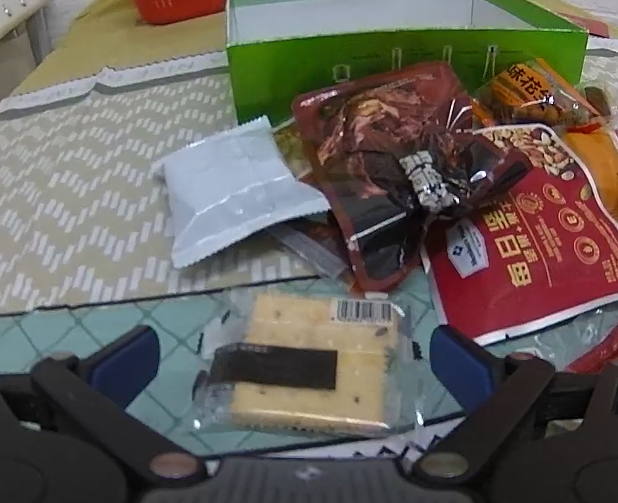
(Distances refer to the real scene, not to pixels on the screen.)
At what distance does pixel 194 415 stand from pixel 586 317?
0.17m

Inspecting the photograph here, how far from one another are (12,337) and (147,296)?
77 millimetres

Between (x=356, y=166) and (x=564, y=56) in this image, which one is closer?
(x=356, y=166)

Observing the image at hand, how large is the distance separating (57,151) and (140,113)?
0.259 ft

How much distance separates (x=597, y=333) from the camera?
0.18 meters

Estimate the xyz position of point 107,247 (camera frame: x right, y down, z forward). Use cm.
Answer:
(-11.1, -0.1, 23.7)

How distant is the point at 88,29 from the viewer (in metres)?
0.61

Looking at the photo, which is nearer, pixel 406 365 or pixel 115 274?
pixel 406 365

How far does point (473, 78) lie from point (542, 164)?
103mm

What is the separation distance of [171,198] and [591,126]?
0.889ft

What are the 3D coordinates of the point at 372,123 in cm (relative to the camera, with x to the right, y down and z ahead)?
(3.6, -7.3, 25.4)

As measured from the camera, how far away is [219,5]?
1.939ft

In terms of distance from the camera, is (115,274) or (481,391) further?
(115,274)

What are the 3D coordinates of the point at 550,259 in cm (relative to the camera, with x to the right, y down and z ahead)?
(11.0, 0.5, 19.0)

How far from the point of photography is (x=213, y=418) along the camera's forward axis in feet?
0.54

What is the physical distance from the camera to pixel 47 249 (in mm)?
239

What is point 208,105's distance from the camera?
355mm

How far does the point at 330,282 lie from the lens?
0.21m

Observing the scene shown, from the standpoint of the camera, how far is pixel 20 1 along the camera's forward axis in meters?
0.53

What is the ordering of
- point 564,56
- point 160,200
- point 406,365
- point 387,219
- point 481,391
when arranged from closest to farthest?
point 481,391
point 406,365
point 387,219
point 160,200
point 564,56

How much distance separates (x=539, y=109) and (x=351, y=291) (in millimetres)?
173

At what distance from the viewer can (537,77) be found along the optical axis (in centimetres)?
26.0

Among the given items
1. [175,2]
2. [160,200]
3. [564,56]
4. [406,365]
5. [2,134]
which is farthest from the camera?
[175,2]
